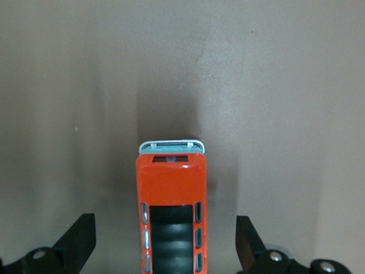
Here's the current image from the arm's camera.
What's the range from the camera to pixel (95, 96)? 19.0 cm
Find the depth of pixel (30, 222). 20.8 cm
I'd like the distance from the camera to pixel (59, 41). 18.2 cm
how much deeper in the frame is pixel (234, 203) than the bus near (171, 220) 5.5 cm
What's the z-distance of pixel (261, 190) from the camera? 20.7 cm
How far is pixel (331, 150) from me, looking through this camera? 20.2 cm
